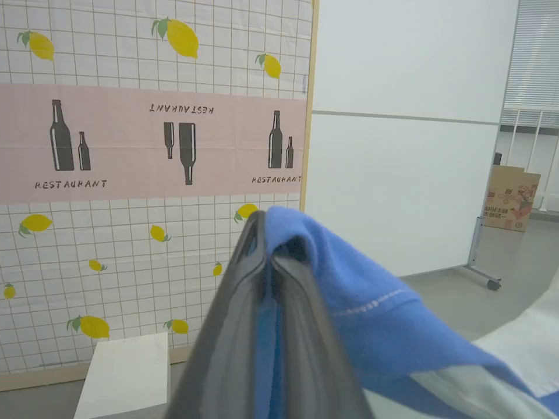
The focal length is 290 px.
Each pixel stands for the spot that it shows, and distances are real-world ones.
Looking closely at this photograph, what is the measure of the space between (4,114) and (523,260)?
280.1cm

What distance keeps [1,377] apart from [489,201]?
334.7 cm

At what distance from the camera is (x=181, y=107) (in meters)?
0.770

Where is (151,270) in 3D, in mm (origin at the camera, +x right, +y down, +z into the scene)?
(-402, 191, 875)

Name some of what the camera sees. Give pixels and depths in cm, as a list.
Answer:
- plain white partition wall (401,175): 136.1 cm
- cardboard box (511,199): 262.2 cm
- printed backdrop panel (92,146): 71.4 cm

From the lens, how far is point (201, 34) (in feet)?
2.415

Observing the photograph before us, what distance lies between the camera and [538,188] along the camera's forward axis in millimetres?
3086

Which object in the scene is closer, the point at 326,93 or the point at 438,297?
the point at 326,93

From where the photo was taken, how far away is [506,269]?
190.2cm

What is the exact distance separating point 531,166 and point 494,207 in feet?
3.014

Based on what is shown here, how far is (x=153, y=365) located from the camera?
82.8cm

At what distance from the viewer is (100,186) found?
0.750m

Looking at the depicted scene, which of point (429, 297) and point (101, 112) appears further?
point (429, 297)

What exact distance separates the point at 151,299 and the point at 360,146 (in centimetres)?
99.9

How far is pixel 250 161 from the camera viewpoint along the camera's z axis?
35.15 inches

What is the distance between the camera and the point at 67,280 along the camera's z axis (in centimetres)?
79.0

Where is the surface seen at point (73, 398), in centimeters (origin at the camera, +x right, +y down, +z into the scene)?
(-64.2, 59.2, 83.6)

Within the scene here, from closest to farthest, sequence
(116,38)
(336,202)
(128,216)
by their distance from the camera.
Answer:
(116,38), (128,216), (336,202)
